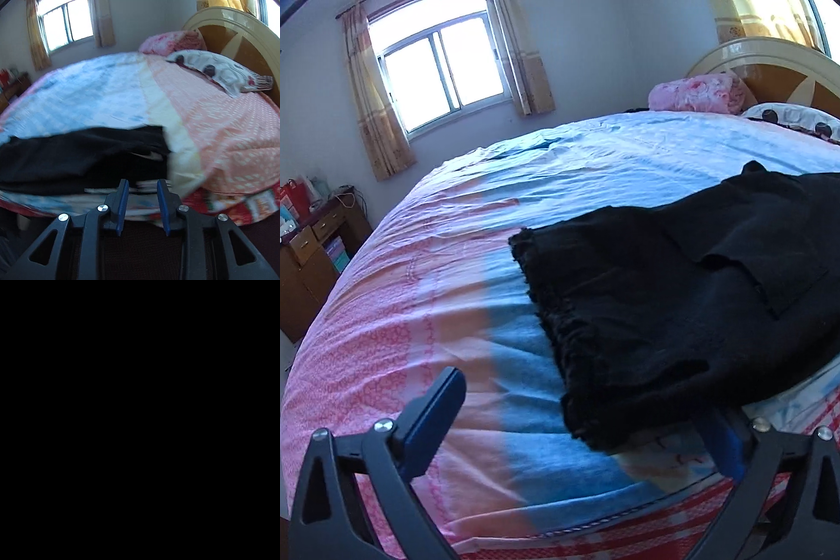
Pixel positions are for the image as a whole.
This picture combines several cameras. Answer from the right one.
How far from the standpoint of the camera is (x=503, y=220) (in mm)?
307

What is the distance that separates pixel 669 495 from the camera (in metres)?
0.077

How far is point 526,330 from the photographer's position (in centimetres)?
17.0

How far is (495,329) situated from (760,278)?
6.50 inches

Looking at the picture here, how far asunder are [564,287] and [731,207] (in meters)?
0.159

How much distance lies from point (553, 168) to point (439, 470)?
0.487 meters

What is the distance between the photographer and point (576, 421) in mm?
98

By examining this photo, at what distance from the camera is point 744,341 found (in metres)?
0.087

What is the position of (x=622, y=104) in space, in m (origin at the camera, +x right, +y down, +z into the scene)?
(0.575, -1.695, 2.085)

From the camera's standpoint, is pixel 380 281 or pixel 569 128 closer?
pixel 380 281

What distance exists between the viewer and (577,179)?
15.34 inches

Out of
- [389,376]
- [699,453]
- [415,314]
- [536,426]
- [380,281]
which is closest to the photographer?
[699,453]

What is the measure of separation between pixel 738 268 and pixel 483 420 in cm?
16.4

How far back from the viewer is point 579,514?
0.080 m

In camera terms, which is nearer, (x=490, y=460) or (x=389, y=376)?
(x=490, y=460)

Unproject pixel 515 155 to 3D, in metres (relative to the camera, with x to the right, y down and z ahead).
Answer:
(-0.129, -0.358, 0.697)

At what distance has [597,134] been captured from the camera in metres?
0.726
